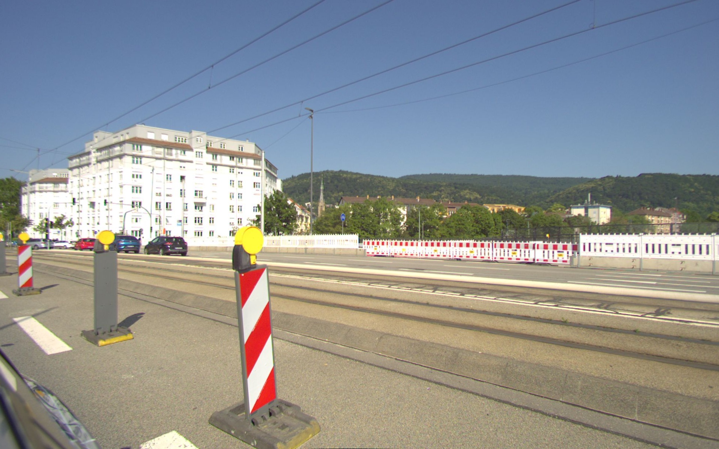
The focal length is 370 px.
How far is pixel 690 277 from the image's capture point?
12652 mm

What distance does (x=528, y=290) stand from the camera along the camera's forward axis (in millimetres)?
7863

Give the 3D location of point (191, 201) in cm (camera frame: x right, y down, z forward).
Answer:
(-3453, -448, 7944)

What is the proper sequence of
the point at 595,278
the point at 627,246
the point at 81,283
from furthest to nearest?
the point at 627,246 → the point at 595,278 → the point at 81,283

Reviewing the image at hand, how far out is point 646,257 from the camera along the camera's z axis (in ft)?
48.9

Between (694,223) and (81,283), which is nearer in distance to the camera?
(81,283)

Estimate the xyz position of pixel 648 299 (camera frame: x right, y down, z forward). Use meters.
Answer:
(5.30, 1.34, 6.74)

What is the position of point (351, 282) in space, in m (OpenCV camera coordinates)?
(-0.07, 1.47, 9.58)

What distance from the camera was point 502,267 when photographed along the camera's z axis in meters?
16.7

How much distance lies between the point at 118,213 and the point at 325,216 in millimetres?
40787

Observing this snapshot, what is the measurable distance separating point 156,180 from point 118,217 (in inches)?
392

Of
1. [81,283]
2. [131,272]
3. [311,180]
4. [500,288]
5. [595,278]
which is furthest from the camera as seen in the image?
[311,180]

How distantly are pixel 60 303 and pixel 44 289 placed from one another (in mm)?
2815

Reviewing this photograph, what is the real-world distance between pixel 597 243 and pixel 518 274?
17.4 ft

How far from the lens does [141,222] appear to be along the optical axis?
73.7 metres

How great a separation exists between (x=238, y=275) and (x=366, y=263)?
920 centimetres

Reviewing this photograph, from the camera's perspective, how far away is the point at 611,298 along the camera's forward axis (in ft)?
22.9

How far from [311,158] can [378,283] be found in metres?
25.4

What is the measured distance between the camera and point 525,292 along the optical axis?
25.6ft

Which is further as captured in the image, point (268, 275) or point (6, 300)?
point (268, 275)

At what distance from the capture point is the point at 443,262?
789 inches

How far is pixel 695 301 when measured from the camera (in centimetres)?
658

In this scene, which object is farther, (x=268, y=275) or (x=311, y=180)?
(x=311, y=180)
